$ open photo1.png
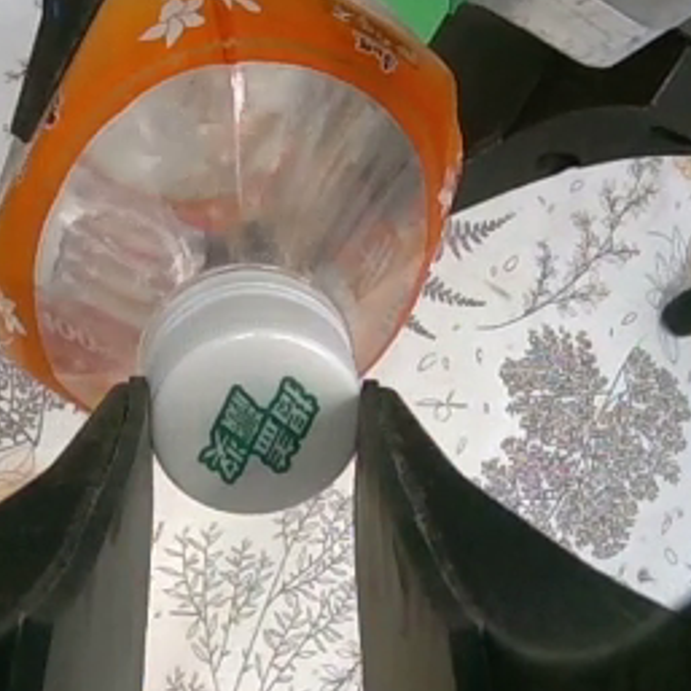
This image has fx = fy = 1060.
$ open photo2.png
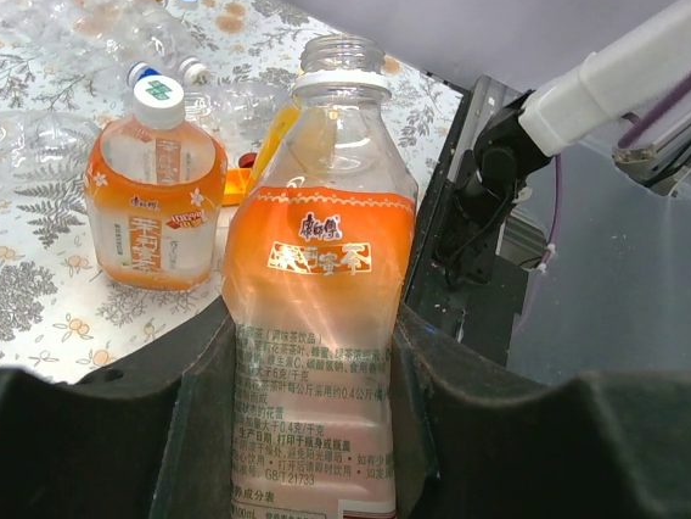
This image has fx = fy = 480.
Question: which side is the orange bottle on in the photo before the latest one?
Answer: left

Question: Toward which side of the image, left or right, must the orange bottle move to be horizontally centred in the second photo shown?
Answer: right

